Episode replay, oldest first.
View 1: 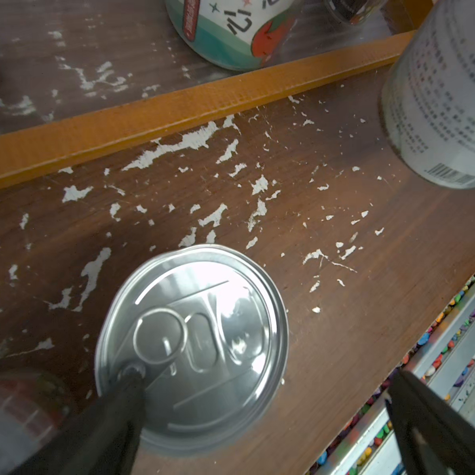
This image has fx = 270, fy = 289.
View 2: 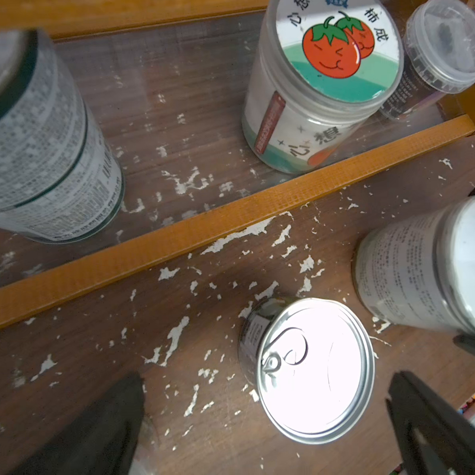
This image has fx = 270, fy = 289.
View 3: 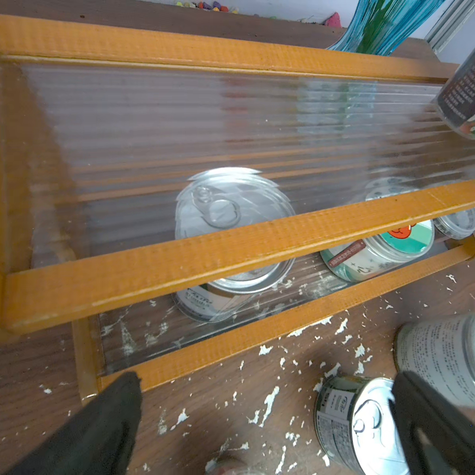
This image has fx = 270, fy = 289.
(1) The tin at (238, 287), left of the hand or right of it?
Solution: Easy: left.
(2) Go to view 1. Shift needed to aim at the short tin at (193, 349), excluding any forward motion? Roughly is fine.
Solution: 28 millimetres to the left and 3 millimetres up to line up with the short tin at (193, 349).
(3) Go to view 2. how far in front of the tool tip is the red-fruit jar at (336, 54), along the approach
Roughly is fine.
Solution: Around 107 millimetres forward.
